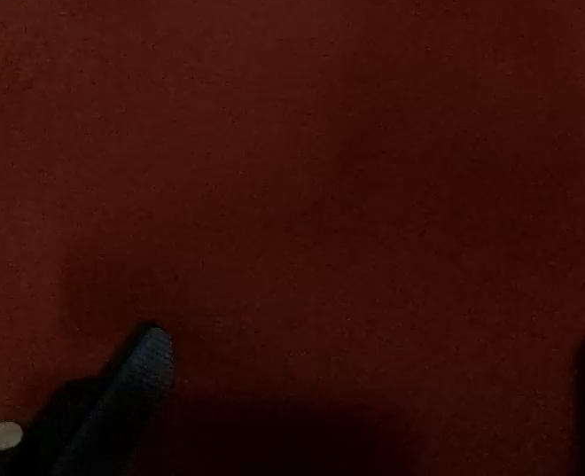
<question>Measure the spot at pixel (349, 275) to the spot at pixel (262, 45), straight line. Report lengths in millimeters. Return JSON.</question>
<answer>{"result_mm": 71}</answer>
<question>Give me the depth of the spot at pixel (149, 222). Report lengths in millimeters. Return JSON.</question>
<answer>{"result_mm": 133}</answer>
<question>distance from camera to the spot at pixel (354, 366), in millimeters? Return JSON.</question>
<answer>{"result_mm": 114}</answer>
<question>Does the spot at pixel (349, 275) or the spot at pixel (262, 45) sit farther from the camera? Return JSON.</question>
<answer>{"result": "spot at pixel (262, 45)"}</answer>
<question>How far away does the spot at pixel (164, 323) sit from the point where this was shot, in millimeters? Return JSON.</question>
<answer>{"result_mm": 124}</answer>
<question>Where along the depth axis is the spot at pixel (221, 154), counting from the camera, in millimeters? Return JSON.</question>
<answer>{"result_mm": 137}</answer>
<question>What's the distance from my viewpoint to the spot at pixel (331, 214), in millimeters? Return JSON.</question>
<answer>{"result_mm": 127}</answer>
